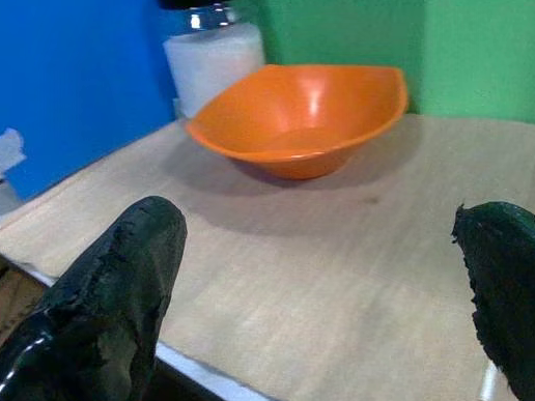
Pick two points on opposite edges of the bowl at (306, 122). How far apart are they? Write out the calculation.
Physical size: about 17.8 cm
Edges: (188, 122), (394, 122)
Size in pixels = 394 - 188 = 206 px
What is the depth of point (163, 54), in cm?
48.4
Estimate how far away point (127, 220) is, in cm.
8.2
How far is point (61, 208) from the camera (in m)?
0.391
